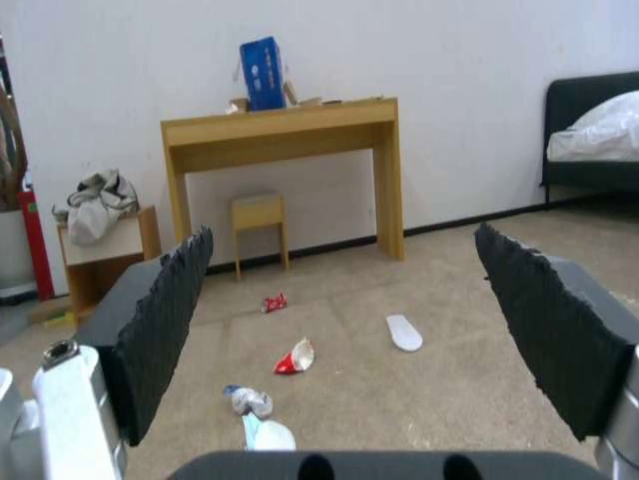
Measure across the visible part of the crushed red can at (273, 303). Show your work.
Real span ≈ 13.0 cm
Opposite edges: (261, 308), (285, 299)
Apparent span = √((285 - 261)² + (308 - 299)²) = 26 px
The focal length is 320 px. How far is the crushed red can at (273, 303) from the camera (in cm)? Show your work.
Depth = focal length · real span / apparent span = 320 · 13.0 / 26 = 160.0 cm
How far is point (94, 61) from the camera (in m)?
2.028
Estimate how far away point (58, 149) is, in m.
2.055
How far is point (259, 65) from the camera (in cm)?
187.8
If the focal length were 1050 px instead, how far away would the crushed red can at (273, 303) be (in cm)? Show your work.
Depth = focal length · real span / apparent span = 1050 · 13.0 / 26 = 525.0 cm
